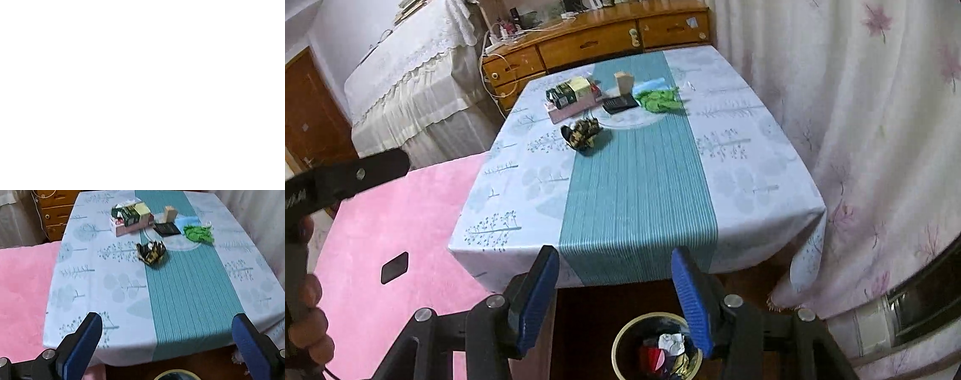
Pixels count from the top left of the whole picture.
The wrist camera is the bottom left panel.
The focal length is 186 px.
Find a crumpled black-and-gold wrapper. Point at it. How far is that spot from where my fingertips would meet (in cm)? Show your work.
Where the fingertips would meet: pixel (160, 312), depth ≈ 13.1 cm
Crumpled black-and-gold wrapper: pixel (151, 251), depth ≈ 58.0 cm
Ahead = object depth - fingertip depth = 58.0 - 13.1 = 44.9 cm
Right of the fingertips ≈ -2.8 cm
Down from the fingertips ≈ -7.3 cm
Total distance = sqrt(ahead^2 + right^2 + down^2) = sqrt(44.9^2 + (-2.8)^2 + (-7.3)^2) = 45.6 cm
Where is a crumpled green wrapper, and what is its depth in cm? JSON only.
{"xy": [198, 233], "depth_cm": 69.8}
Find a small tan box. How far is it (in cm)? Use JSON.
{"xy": [170, 214], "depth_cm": 72.0}
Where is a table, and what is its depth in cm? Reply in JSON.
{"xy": [189, 302], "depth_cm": 51.6}
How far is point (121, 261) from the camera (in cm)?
58.6
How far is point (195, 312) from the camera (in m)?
0.50
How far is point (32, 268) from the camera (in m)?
0.74
